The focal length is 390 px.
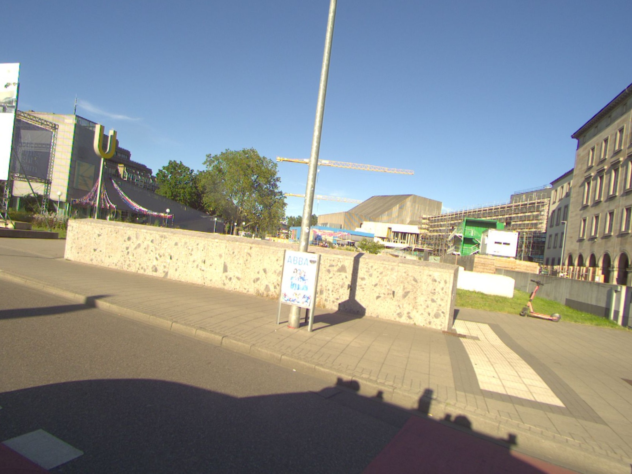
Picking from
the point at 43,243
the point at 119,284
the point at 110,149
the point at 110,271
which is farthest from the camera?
the point at 43,243

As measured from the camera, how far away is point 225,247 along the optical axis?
10.6 metres

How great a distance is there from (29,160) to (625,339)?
40614 mm

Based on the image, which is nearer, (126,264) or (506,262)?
(126,264)

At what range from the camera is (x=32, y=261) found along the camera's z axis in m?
10.6

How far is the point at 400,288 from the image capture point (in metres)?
9.29

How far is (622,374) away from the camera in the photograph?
6345 mm

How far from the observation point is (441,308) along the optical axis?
29.6 ft

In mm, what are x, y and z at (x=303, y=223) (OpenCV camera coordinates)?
(-210, -213, 6589)

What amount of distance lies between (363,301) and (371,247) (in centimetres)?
4151

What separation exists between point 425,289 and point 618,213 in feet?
132

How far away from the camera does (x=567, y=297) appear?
755 inches

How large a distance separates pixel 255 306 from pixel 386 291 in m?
3.17

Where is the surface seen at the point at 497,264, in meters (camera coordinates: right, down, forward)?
(19.08, 2.76, 41.12)

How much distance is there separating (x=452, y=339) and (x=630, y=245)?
37.9 meters

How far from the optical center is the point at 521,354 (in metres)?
7.06

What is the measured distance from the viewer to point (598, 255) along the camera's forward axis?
4208cm

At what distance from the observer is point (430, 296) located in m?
9.09

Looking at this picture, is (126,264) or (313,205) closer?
(313,205)

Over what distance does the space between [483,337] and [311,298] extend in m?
4.47

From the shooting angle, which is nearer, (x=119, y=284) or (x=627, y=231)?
(x=119, y=284)

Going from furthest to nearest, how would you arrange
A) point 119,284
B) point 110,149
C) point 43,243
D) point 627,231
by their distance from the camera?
1. point 627,231
2. point 43,243
3. point 110,149
4. point 119,284

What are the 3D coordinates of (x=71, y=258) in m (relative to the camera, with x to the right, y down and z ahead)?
(-7.70, 0.67, 12.13)
